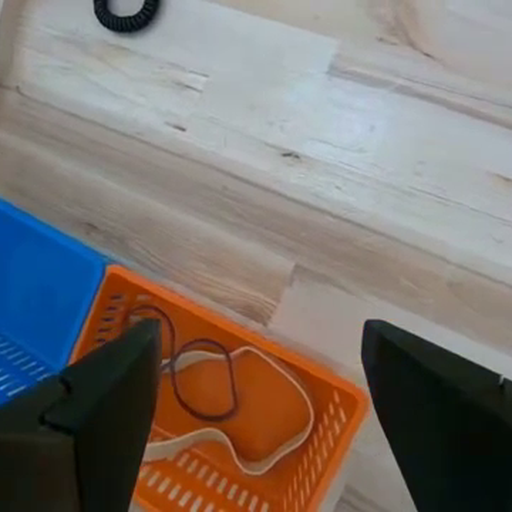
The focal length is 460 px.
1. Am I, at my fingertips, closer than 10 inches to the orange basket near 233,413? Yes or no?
yes
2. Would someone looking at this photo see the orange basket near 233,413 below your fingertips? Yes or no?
yes
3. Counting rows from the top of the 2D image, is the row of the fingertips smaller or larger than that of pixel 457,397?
smaller
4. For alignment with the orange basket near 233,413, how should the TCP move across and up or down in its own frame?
left 0.1 inches, then down 5.4 inches
